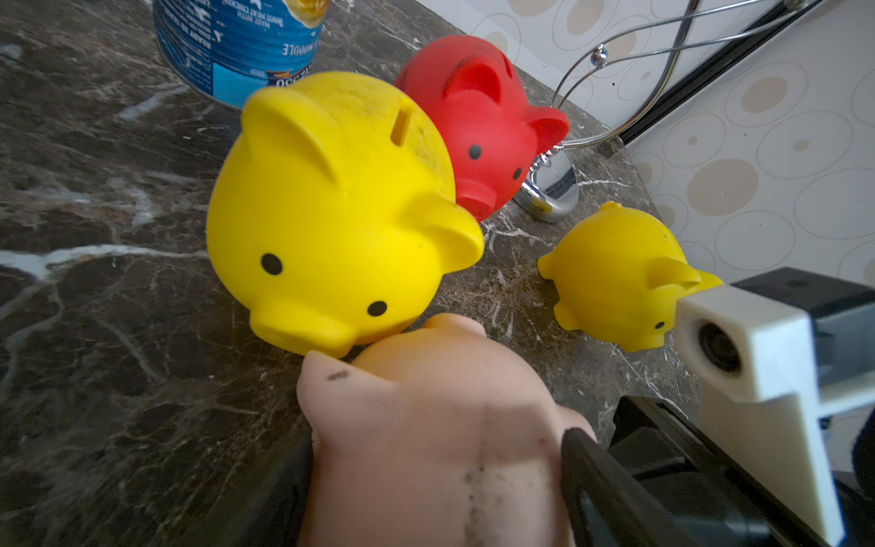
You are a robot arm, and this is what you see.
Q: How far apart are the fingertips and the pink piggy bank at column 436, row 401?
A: Around 0.6 inches to the pink piggy bank at column 436, row 401.
